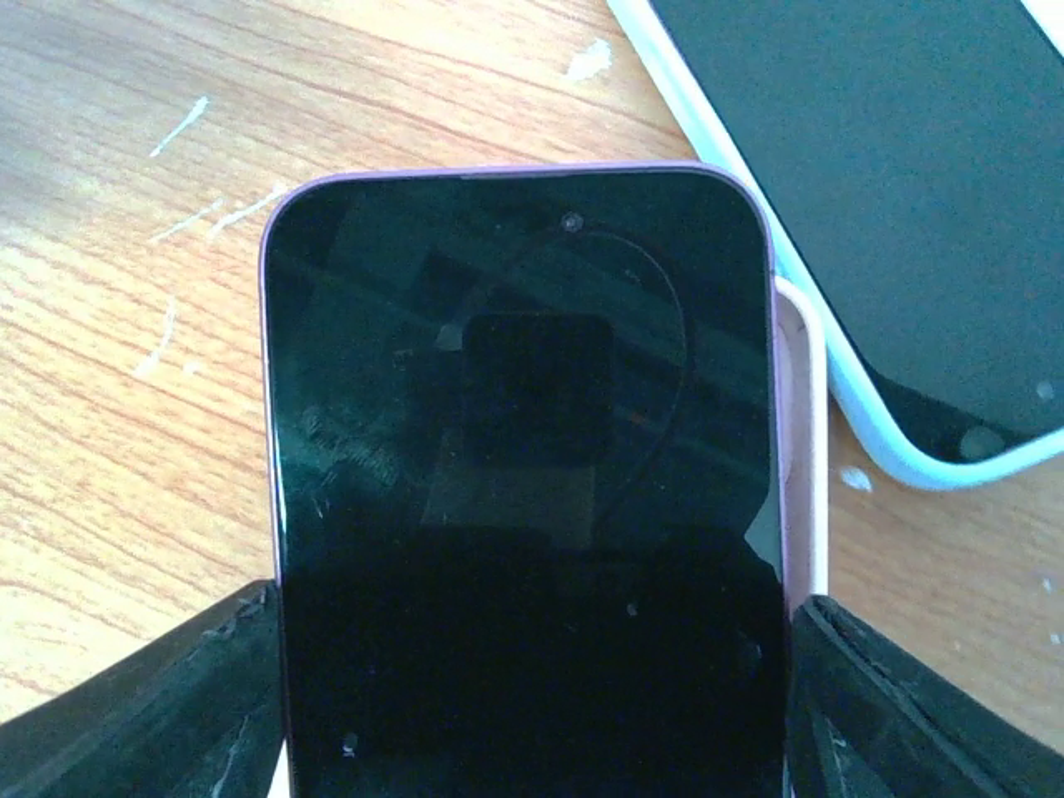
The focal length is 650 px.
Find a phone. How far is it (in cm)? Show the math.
Pixel: (519, 358)
Endpoints: (274, 497), (779, 477)
Apparent size = √((779 - 274)² + (497 - 477)²) = 505 px
Actual size ≈ 7.0 cm
Distance = focal length · actual size / apparent size = 650 · 7.0 / 505 = 9.0 cm
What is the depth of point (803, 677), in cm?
8.9
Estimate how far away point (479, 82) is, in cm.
15.1
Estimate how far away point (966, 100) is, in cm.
12.9
